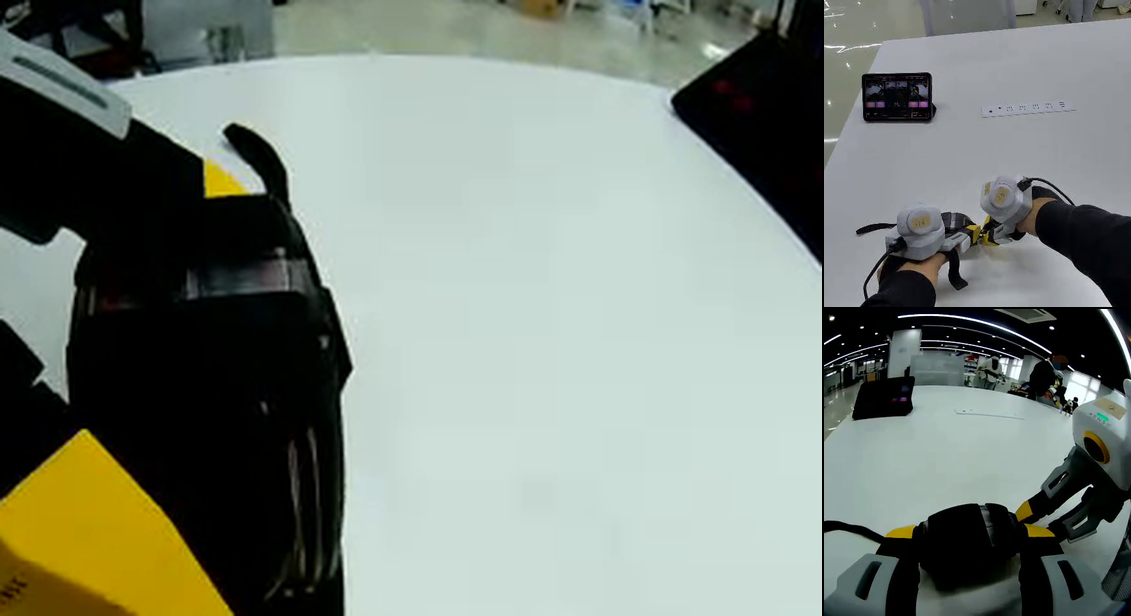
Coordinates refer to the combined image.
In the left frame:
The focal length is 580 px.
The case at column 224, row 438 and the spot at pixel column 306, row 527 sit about 2.0 cm from each other.
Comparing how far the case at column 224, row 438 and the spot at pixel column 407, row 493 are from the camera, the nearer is the case at column 224, row 438.
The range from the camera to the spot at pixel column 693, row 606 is 13.7 cm.
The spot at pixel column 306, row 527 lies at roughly 8.4 cm from the camera.
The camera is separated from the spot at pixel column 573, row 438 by 17.0 cm.
